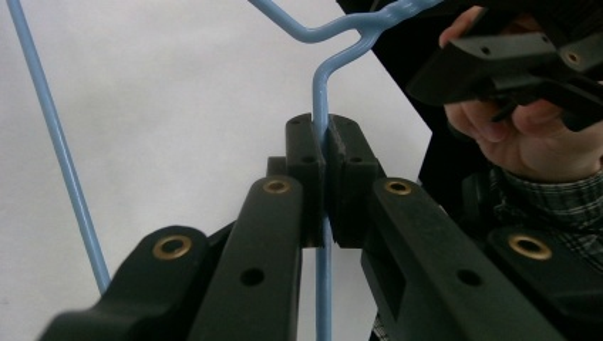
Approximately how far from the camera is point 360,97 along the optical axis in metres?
0.380

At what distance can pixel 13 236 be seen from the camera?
129 mm

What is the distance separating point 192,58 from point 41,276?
164 millimetres

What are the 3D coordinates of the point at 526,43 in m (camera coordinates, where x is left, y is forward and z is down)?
(-0.096, 0.130, -0.054)

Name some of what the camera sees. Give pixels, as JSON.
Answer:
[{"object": "thin light-blue wire coat hanger", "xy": [322, 107]}]

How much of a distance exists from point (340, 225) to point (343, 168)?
18mm

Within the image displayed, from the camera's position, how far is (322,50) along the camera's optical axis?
360 mm

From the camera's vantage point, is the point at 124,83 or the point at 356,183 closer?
the point at 356,183

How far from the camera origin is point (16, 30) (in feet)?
0.523

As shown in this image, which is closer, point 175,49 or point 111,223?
point 111,223

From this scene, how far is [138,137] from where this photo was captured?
180mm

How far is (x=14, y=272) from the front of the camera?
126 millimetres

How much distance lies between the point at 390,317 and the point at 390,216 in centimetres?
2.4

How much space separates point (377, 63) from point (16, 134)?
1.396 feet

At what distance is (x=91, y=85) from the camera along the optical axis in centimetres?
17.4

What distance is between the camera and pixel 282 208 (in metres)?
0.071

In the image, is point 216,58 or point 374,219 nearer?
point 374,219

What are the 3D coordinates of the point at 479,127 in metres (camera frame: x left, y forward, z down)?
(-0.114, 0.197, -0.028)
